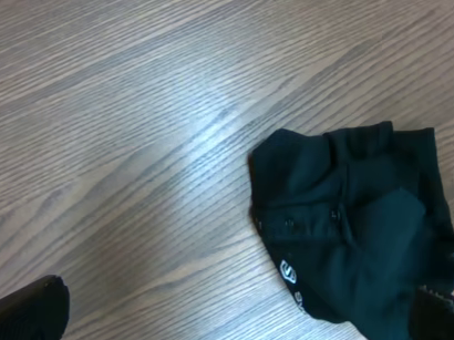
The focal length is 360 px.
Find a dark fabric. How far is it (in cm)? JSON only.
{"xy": [349, 212], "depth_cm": 31.0}
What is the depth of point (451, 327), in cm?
7.7
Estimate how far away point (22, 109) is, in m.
0.332
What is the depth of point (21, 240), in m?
0.330
